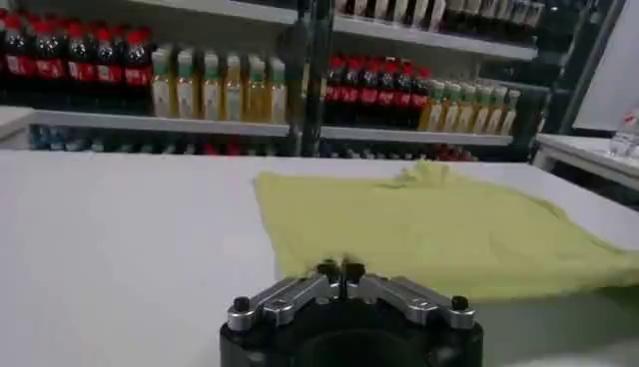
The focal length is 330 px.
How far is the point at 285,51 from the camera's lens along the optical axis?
3.929 feet

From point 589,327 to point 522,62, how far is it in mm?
1404

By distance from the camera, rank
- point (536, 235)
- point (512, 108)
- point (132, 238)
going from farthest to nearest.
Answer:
point (512, 108) → point (536, 235) → point (132, 238)

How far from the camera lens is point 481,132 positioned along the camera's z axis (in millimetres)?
1403

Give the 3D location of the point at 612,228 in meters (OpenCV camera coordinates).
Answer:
(0.508, 0.071, 0.568)

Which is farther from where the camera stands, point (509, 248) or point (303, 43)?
point (303, 43)

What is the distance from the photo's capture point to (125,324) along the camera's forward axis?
0.260 metres

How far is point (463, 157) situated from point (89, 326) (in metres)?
1.516

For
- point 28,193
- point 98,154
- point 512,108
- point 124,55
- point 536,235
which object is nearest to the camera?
point 28,193

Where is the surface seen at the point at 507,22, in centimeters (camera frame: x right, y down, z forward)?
(72.3, -63.9, 126.1)

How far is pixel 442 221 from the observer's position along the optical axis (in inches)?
19.35

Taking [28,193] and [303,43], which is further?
[303,43]

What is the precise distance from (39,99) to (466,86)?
1451 mm

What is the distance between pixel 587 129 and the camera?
240.1 centimetres

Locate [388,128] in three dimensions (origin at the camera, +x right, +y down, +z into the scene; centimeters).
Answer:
(26.3, -22.9, 126.5)

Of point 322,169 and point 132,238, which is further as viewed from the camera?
point 322,169

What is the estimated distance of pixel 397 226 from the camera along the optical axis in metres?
0.462

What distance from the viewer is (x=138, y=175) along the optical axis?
0.506 meters

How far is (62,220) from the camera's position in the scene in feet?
1.221

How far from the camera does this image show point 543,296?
364 mm

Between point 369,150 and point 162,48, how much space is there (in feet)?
2.917

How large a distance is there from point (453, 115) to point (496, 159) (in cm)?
40.0

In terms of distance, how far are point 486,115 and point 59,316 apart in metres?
1.489
